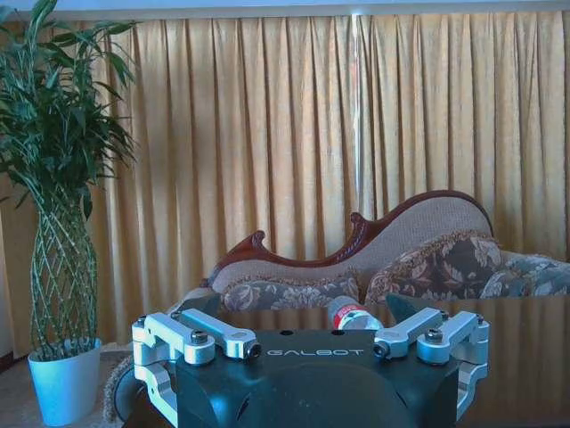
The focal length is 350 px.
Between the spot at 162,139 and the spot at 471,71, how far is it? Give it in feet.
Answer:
around 7.5 ft
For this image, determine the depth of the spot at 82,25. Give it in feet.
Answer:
around 7.7 ft
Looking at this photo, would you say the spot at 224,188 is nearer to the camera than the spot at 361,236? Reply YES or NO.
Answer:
NO
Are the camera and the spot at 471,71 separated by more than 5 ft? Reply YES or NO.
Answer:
YES
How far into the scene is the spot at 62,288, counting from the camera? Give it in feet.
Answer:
around 5.9 ft
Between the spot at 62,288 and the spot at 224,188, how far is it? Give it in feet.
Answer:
around 3.8 ft
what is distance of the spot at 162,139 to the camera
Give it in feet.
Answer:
around 8.1 ft
